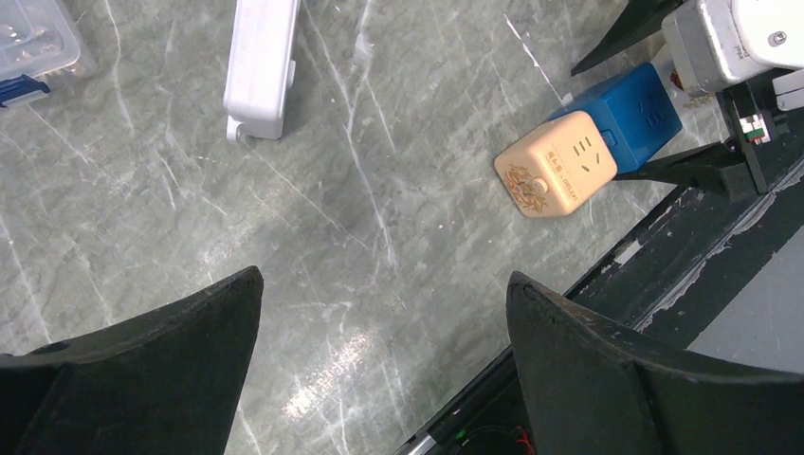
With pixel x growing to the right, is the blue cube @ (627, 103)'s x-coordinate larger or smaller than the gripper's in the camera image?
larger
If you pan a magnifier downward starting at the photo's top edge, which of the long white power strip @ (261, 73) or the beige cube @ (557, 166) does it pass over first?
the long white power strip
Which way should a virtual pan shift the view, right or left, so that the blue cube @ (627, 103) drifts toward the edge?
left
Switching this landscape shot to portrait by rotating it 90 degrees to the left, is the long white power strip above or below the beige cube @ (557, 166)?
below
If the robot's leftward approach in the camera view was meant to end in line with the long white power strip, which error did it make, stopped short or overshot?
stopped short
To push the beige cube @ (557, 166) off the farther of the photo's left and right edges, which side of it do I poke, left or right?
right
